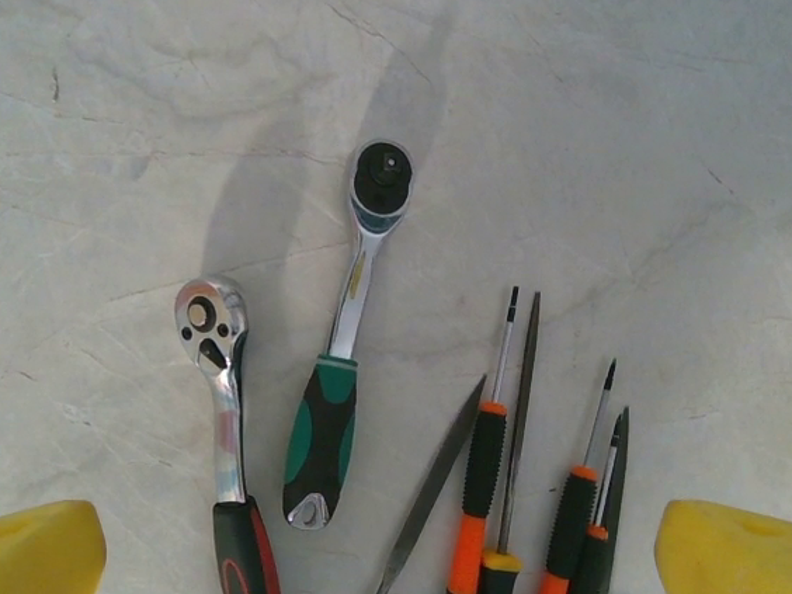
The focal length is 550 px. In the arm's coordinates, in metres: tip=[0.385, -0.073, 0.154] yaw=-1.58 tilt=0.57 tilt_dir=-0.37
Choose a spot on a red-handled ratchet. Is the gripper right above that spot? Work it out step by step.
Red-handled ratchet: at (229, 462)
Where the gripper would land: (309, 440)
Error right in the picture: about -0.029 m
Error up in the picture: about -0.008 m
Picture right, in the arm's axes = (cos(yaw), sin(yaw)) = (cos(-1.58), sin(-1.58)) = (-0.009, -1.000)
Picture up, in the arm's axes = (-sin(yaw), cos(yaw)) = (1.000, -0.009)
Move = error right * picture right + error up * picture up = -0.029 * (-0.009, -1.000) + (-0.008) * (1.000, -0.009) = (-0.008, 0.029) m
Target = tip + move = (0.385, -0.073) + (-0.008, 0.029) = (0.377, -0.044) m
Length of the move = sqrt((-0.008)^2 + 0.029^2) = 0.030 m
Lined up (within 0.02 m)? 0.030 >= 0.02, so no
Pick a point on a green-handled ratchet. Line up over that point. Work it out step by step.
Green-handled ratchet: at (341, 364)
Where the gripper would land: (309, 440)
Error right in the picture: about 0.013 m
Error up in the picture: about 0.028 m
Picture right, in the arm's axes = (cos(yaw), sin(yaw)) = (cos(-1.58), sin(-1.58)) = (-0.009, -1.000)
Picture up, in the arm's axes = (-sin(yaw), cos(yaw)) = (1.000, -0.009)
Move = error right * picture right + error up * picture up = 0.013 * (-0.009, -1.000) + 0.028 * (1.000, -0.009) = (0.028, -0.013) m
Target = tip + move = (0.385, -0.073) + (0.028, -0.013) = (0.413, -0.086) m
Length of the move = sqrt(0.028^2 + (-0.013)^2) = 0.031 m
Lined up already (within 0.02 m)? 0.031 >= 0.02, so no
